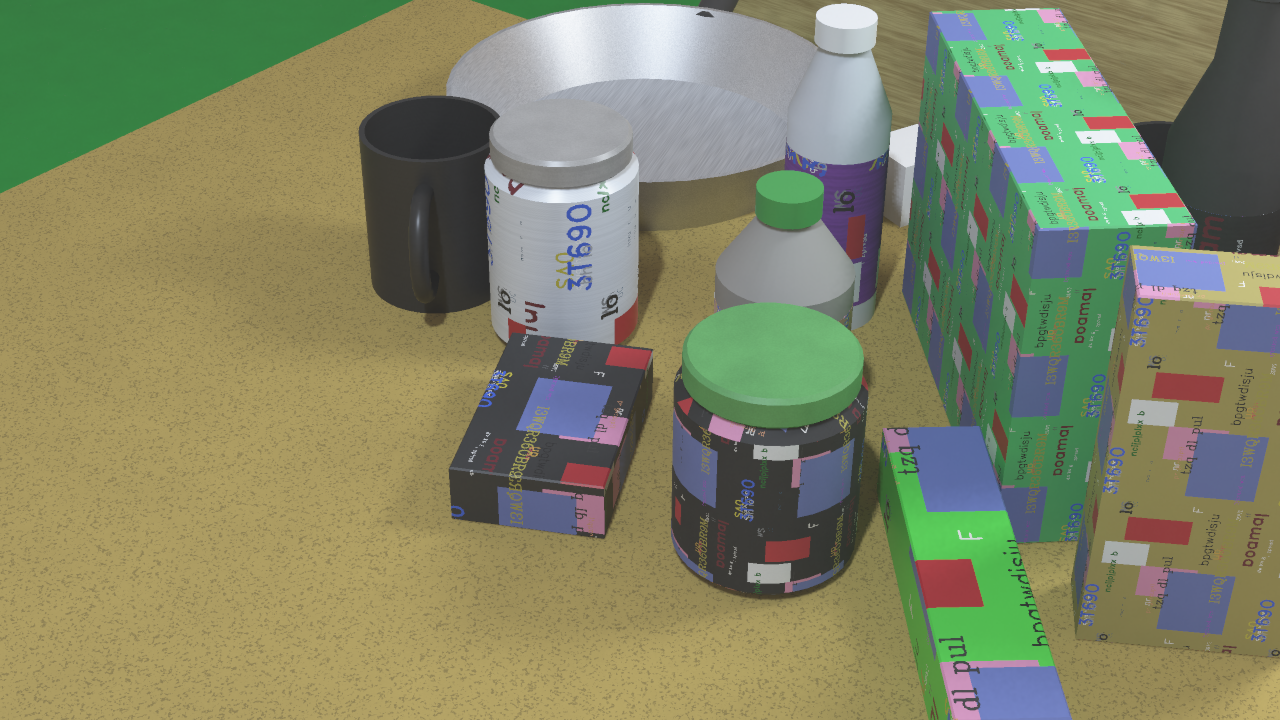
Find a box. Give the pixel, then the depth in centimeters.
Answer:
(1027, 246), 77.9 centimeters

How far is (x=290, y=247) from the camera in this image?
1.066 meters

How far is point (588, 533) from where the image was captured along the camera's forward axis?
85.6cm

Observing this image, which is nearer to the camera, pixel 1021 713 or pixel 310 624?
pixel 1021 713

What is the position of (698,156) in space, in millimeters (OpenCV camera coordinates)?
(35, -123, 1149)

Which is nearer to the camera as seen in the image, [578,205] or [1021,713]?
[1021,713]

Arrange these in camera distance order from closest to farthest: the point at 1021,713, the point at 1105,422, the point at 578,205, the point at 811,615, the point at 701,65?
the point at 1021,713, the point at 1105,422, the point at 811,615, the point at 578,205, the point at 701,65

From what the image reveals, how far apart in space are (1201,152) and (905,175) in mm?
231

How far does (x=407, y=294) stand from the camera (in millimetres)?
1007

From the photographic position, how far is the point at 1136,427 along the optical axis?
2.425 ft

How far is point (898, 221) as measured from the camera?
3.569 feet

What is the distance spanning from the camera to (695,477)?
80.2cm

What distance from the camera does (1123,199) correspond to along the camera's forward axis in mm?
782

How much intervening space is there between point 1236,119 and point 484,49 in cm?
50.0

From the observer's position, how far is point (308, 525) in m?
0.864

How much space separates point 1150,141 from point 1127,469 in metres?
0.321

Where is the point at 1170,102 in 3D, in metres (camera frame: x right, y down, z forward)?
(0.406, -0.197, 1.452)

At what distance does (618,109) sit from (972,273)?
15.20 inches

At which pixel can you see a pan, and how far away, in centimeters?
[667,88], 122.5 centimeters
